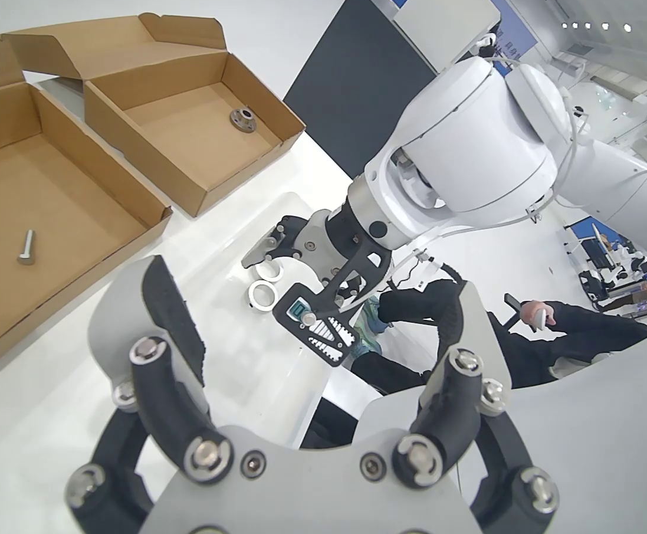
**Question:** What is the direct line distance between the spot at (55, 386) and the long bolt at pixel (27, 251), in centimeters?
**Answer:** roughly 14.6 cm

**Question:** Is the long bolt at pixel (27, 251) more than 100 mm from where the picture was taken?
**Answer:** yes

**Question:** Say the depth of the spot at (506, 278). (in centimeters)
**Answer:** Its depth is about 340.8 cm.

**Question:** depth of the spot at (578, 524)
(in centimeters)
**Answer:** The depth is 21.8 cm.

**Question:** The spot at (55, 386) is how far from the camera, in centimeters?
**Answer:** Roughly 25.1 cm from the viewpoint.

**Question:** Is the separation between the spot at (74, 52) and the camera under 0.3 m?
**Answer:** no

